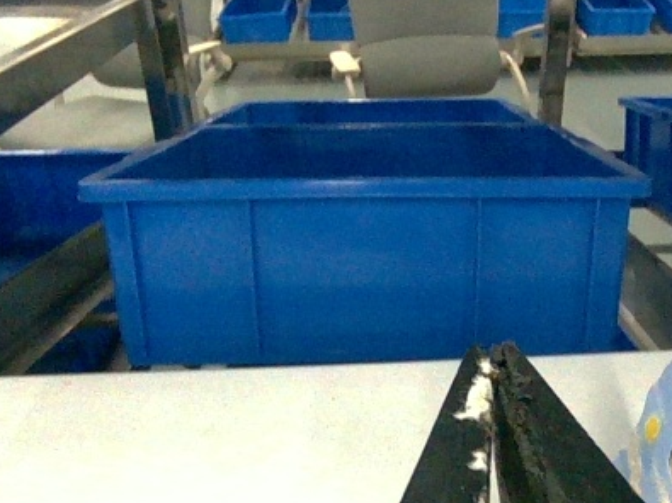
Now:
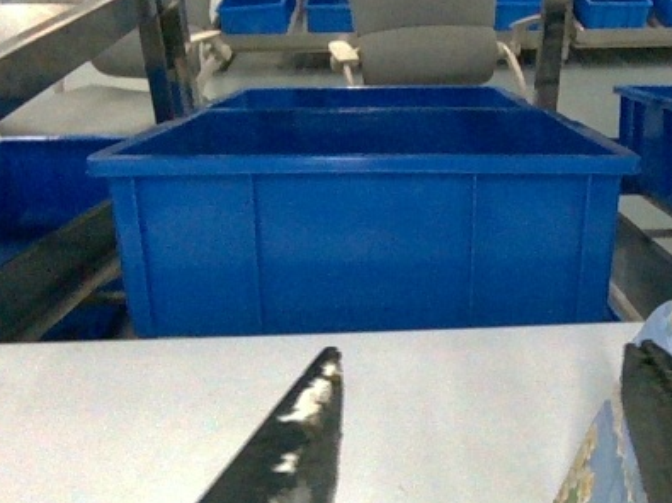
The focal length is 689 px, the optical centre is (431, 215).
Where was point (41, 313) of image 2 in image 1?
[34, 338]
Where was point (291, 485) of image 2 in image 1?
on the gripper
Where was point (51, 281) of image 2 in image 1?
[45, 304]
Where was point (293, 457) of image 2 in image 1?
on the gripper
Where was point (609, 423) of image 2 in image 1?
[627, 477]
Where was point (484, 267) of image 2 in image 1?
[489, 293]
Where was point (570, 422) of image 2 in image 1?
hidden
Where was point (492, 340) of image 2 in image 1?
hidden
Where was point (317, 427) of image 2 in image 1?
on the gripper
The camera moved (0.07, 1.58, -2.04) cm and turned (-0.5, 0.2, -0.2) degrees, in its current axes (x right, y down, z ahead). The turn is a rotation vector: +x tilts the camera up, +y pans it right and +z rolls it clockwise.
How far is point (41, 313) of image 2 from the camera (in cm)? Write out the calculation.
In image 1: (34, 338)
Lens distortion: small
With the camera's turn undone = (34, 338) rotated by (0.5, -0.2, 0.2) degrees = (31, 331)
Parallax in y = 331 - 313 = 18 px
Pixels from centre = 331 - 215 = 116 px
Depth = (focal length × move down - pixels from centre × move ahead) / parallax = (689 × 1.58 - 116 × (-2.04)) / 18 = (1088.62 - (-236.64)) / 18 = 1325.26 / 18 = 73.6 cm
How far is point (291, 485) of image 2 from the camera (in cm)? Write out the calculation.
In image 1: it moves with the camera, so can't triangulate
Depth by eye ≈ 7.2 cm
